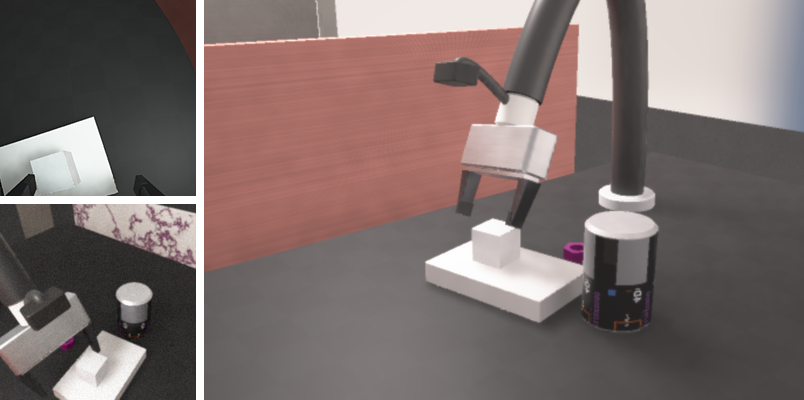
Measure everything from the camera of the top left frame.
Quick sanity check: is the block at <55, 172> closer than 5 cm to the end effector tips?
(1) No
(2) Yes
(2) Yes
